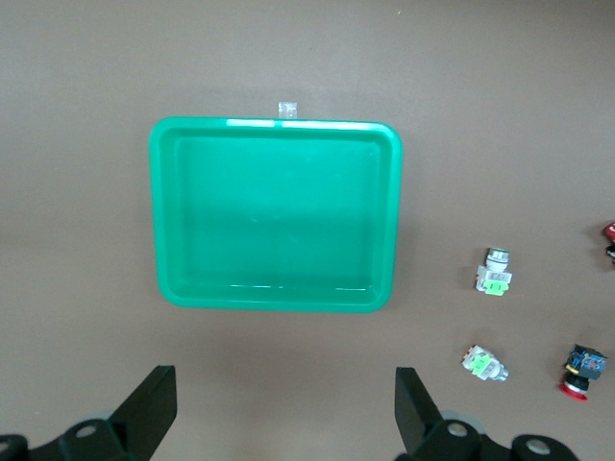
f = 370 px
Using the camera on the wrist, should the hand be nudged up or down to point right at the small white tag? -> up
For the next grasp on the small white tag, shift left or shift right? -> left
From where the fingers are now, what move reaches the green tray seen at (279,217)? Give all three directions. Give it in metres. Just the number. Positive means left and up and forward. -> 0.035, 0.054, 0.378
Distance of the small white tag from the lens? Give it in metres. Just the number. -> 0.502
